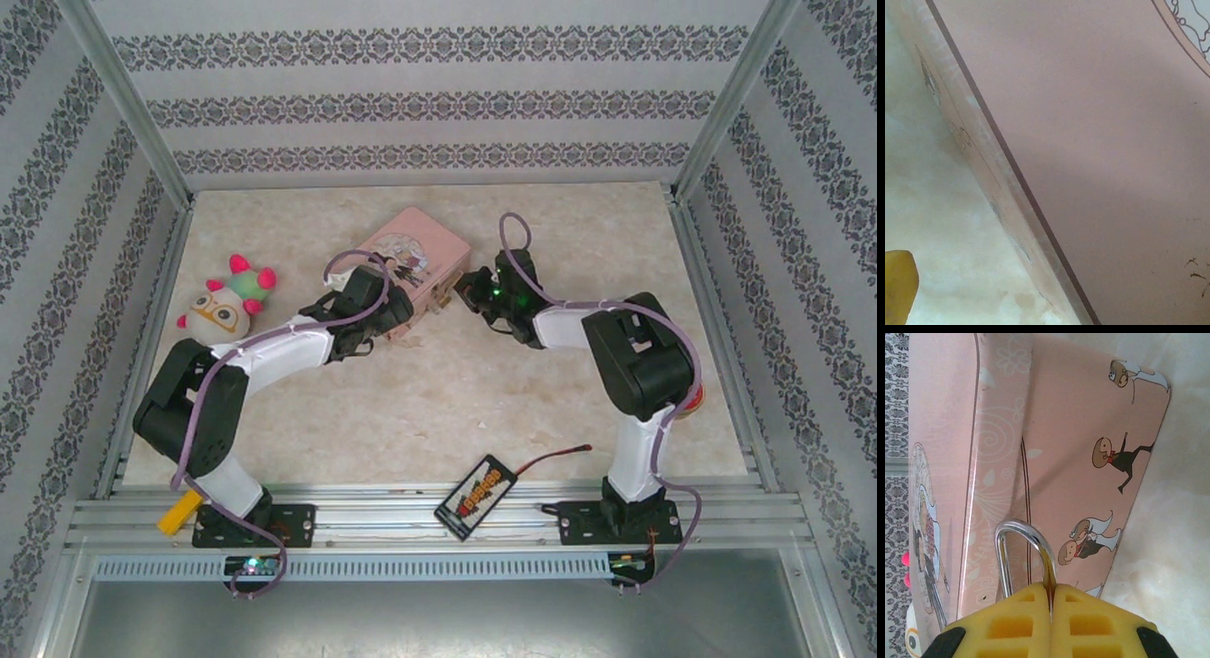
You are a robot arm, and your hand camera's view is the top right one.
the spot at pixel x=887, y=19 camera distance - 0.149 m.
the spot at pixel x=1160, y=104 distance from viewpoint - 0.087 m.
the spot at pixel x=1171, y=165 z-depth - 0.086 m.
